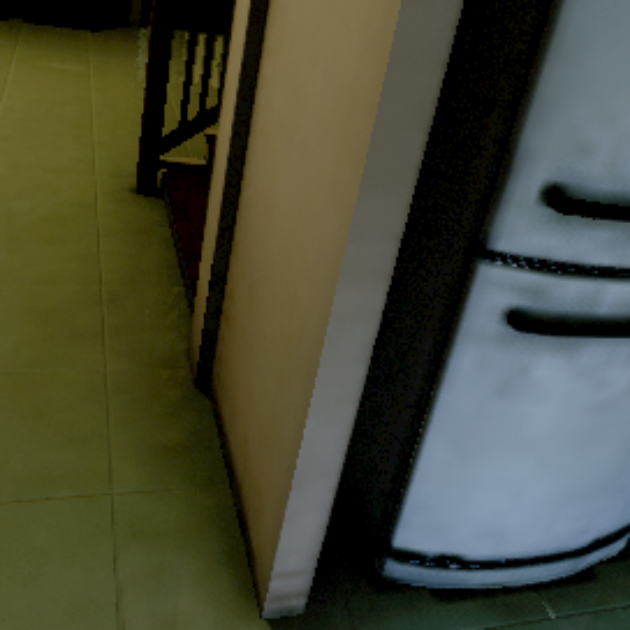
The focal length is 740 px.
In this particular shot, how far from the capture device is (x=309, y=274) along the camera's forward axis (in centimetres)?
143

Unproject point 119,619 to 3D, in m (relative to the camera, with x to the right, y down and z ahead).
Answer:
(-0.42, 0.63, 1.69)

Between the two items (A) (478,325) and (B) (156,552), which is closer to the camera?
(A) (478,325)

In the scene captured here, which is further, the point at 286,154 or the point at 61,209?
the point at 61,209

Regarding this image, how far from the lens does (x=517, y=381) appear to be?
5.19 feet

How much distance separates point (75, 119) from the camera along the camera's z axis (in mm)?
4130

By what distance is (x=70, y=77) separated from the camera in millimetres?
4763

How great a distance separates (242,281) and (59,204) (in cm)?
162

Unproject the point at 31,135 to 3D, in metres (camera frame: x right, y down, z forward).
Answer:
(-1.49, -0.96, 3.81)

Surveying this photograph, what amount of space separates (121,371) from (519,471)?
125cm

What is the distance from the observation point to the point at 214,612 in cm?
174

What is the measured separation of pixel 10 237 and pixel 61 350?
777mm

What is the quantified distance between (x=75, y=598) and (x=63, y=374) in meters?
0.78

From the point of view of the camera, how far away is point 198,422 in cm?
224

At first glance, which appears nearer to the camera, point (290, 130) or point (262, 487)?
point (290, 130)

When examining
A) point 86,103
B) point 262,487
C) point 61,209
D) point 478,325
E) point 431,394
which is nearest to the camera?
point 478,325

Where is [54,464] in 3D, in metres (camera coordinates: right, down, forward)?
(-0.68, 0.37, 2.00)

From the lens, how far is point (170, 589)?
5.80 feet

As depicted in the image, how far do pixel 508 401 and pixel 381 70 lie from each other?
2.66 feet

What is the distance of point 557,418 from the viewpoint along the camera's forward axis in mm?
1661

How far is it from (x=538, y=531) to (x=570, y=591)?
233 millimetres

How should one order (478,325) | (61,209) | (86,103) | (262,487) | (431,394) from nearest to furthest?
1. (478,325)
2. (431,394)
3. (262,487)
4. (61,209)
5. (86,103)

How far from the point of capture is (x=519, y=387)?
1.59m
